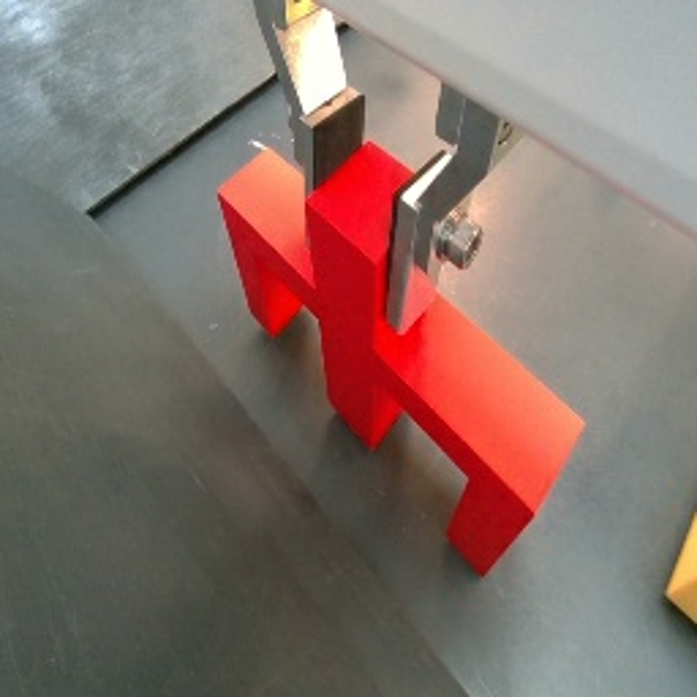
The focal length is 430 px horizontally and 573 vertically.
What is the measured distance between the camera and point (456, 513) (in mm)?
186

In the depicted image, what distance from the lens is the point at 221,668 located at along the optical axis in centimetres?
11.0

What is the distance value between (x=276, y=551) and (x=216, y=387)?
3.34 inches

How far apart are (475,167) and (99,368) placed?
0.154 meters

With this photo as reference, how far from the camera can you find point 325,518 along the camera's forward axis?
7.45 inches

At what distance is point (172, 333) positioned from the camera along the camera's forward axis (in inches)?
9.23

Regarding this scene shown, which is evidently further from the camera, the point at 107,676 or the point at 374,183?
the point at 374,183

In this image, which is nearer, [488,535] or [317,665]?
[317,665]

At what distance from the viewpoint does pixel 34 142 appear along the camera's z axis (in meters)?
0.283

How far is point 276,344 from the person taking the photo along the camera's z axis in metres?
0.243

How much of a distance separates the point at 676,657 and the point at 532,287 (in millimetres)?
145

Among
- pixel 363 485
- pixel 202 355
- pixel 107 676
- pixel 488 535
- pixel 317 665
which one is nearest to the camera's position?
pixel 107 676

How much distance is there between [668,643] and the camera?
0.543 feet

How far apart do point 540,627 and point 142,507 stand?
0.155m

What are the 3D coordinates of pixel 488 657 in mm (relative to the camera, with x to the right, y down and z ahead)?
(59, 91, 168)

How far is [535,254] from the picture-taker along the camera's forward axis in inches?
10.22

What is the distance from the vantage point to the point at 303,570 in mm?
154

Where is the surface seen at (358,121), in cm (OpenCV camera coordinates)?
(0.6, -6.2, 15.2)

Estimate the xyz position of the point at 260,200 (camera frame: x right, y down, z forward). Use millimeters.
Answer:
(-38, -54, 203)

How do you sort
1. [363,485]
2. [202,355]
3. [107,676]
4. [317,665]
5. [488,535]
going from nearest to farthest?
[107,676]
[317,665]
[488,535]
[363,485]
[202,355]

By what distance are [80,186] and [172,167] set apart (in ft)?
0.209

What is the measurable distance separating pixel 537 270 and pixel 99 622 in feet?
0.812

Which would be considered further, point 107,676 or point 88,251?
point 88,251
